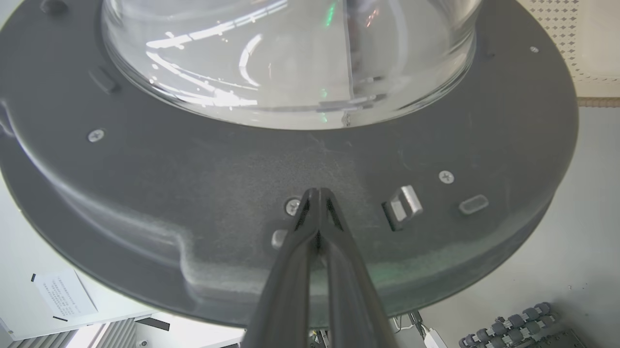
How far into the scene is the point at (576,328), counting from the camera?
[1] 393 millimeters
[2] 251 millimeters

[1] 393 millimeters

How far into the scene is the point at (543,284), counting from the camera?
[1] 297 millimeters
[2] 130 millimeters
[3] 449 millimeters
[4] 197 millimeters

[3] 449 millimeters

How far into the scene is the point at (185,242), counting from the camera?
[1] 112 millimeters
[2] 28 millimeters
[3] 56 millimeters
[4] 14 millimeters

[1] 112 millimeters

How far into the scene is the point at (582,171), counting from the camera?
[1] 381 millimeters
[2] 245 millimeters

[1] 381 millimeters

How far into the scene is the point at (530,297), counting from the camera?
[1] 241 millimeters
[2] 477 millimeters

[2] 477 millimeters

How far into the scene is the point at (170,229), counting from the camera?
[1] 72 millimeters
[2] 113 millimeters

[2] 113 millimeters

